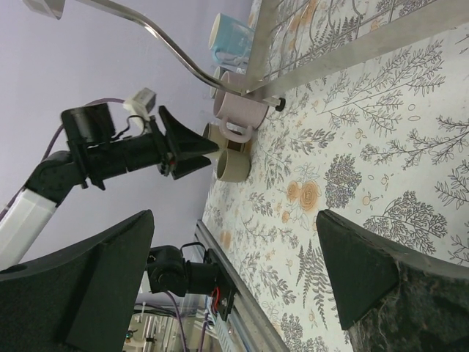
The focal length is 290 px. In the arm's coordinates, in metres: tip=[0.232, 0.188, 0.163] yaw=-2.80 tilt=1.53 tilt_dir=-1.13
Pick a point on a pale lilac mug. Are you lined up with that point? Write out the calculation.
Pale lilac mug: at (238, 110)
Going straight down, the gripper lands at: (443, 253)
Gap right in the picture ~ -0.217 m
Gap up in the picture ~ 0.335 m
Picture right, in the arm's axes = (cos(yaw), sin(yaw)) = (cos(-2.80), sin(-2.80)) = (-0.942, -0.335)
Picture up, in the arm's axes = (-sin(yaw), cos(yaw)) = (0.335, -0.942)
Move = gap right * picture right + gap up * picture up = -0.217 * (-0.942, -0.335) + 0.335 * (0.335, -0.942) = (0.317, -0.243) m
Goal = tip + move = (0.232, 0.188) + (0.317, -0.243) = (0.549, -0.055) m
Length of the move = sqrt(0.317**2 + (-0.243)**2) = 0.399 m
Lined up (within 0.02 m)? 0.399 >= 0.02, so no
